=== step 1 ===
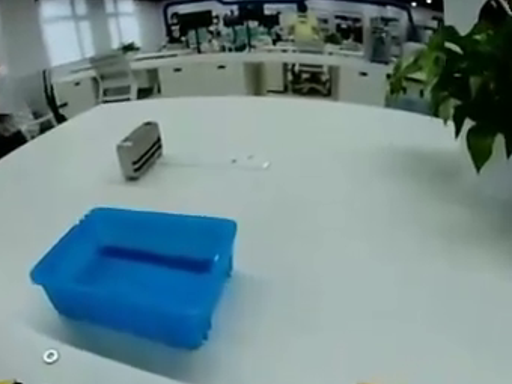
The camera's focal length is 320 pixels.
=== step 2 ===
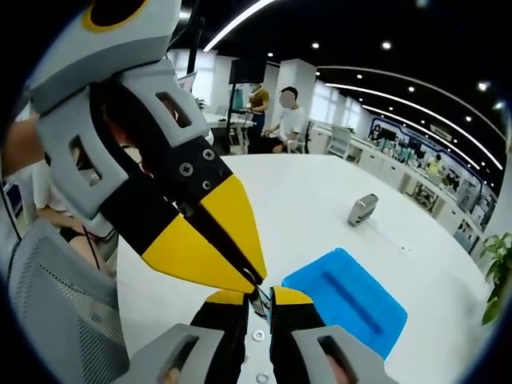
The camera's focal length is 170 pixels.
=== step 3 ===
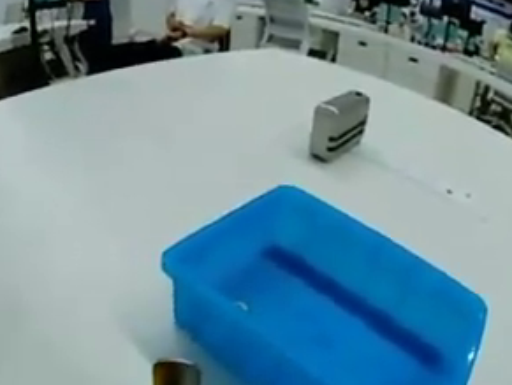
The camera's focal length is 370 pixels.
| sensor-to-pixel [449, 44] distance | 13.5 ft |
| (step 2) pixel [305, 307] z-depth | 0.2 ft |
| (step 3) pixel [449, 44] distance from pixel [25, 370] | 17.1 ft |
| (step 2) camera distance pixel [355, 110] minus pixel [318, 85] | 2.2 ft |
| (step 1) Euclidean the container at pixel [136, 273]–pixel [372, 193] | 1.1 ft |
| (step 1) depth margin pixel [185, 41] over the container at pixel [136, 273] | 14.6 ft |
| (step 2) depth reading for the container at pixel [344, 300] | 0.7 ft |
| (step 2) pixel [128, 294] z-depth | 0.5 ft |
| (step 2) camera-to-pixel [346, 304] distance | 0.6 ft |
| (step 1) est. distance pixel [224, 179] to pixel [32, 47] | 13.1 ft |
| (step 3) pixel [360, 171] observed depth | 1.4 ft |
